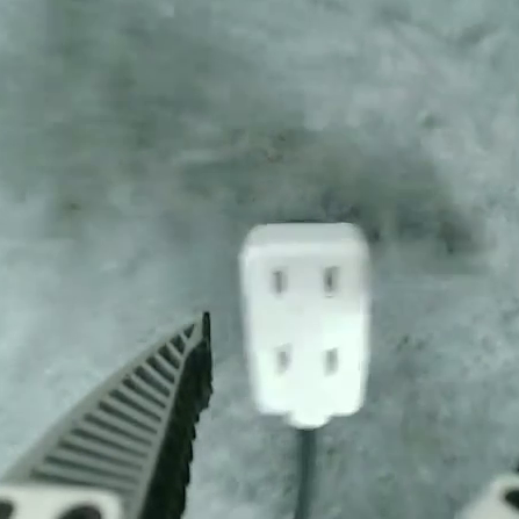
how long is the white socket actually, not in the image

5.5 cm

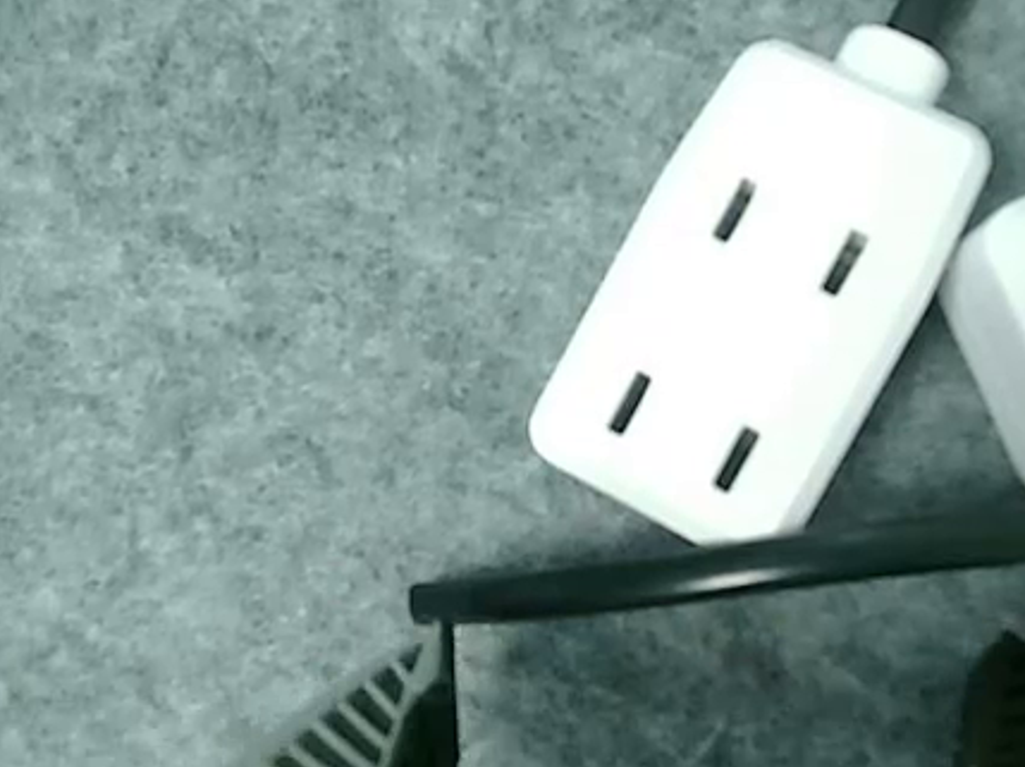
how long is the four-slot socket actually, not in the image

5.6 cm

